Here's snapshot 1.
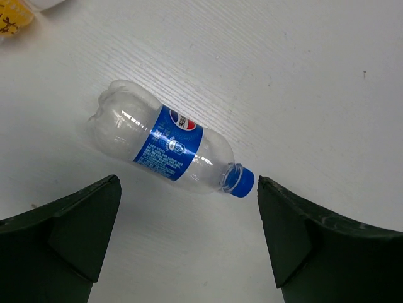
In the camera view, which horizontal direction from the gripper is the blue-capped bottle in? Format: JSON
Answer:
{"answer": "left"}
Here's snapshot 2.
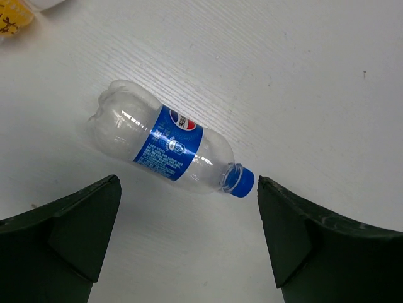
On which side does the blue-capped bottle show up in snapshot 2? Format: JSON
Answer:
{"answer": "left"}
